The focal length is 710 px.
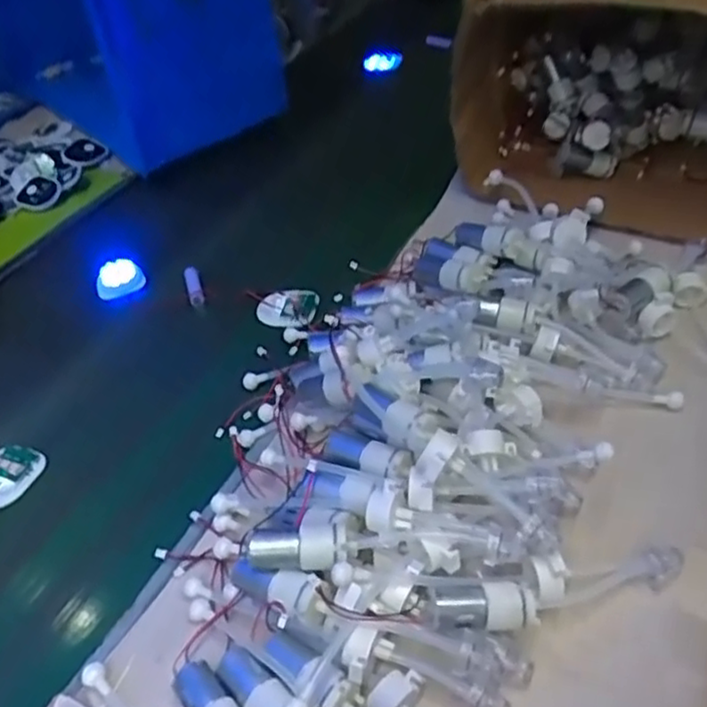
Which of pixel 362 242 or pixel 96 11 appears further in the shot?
pixel 362 242

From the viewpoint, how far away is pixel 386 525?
1.415 feet

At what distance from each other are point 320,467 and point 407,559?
0.271ft

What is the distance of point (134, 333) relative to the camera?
69.7cm

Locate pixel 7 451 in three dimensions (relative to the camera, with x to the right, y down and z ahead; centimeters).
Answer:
(-28.3, 8.1, 58.2)

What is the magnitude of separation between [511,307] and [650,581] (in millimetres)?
232

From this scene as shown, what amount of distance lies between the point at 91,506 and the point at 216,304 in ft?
0.76

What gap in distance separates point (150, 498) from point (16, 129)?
0.75 meters

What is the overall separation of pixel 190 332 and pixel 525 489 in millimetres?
377

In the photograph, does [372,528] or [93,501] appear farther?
[93,501]

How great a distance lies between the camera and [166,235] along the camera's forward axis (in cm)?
77.0

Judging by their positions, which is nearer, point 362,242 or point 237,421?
point 237,421

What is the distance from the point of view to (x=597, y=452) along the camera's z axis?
443 mm

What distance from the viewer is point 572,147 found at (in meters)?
0.72

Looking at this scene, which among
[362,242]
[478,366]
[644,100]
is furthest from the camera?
[362,242]

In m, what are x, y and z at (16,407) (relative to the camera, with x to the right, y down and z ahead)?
(-0.305, 0.049, 0.644)

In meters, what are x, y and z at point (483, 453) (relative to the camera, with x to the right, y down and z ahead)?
(0.086, 0.066, 0.469)

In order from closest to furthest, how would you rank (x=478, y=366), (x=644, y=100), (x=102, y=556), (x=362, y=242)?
(x=478, y=366), (x=102, y=556), (x=644, y=100), (x=362, y=242)

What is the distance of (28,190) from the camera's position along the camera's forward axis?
877 millimetres

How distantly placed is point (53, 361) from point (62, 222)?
0.781ft

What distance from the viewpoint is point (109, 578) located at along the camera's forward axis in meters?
0.55

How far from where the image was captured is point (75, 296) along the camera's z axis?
2.461 feet

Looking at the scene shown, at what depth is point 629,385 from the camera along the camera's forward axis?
0.54m
